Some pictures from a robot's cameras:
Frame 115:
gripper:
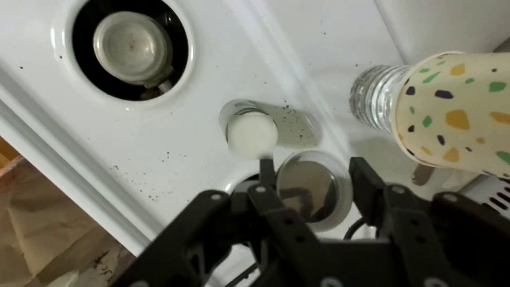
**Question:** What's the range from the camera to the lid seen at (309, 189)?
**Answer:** around 17.9 cm

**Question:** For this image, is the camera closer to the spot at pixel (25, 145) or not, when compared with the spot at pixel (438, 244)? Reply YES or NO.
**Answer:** NO

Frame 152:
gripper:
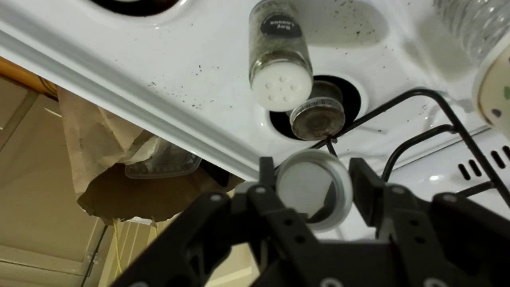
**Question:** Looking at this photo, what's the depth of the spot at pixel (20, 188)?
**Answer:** around 129.1 cm

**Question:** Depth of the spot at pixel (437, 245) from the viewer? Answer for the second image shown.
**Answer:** around 8.6 cm

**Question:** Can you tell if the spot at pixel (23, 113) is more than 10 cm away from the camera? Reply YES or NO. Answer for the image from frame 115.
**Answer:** YES

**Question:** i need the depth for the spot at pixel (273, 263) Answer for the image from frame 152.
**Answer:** around 8.8 cm

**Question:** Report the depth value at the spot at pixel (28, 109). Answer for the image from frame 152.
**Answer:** around 142.9 cm

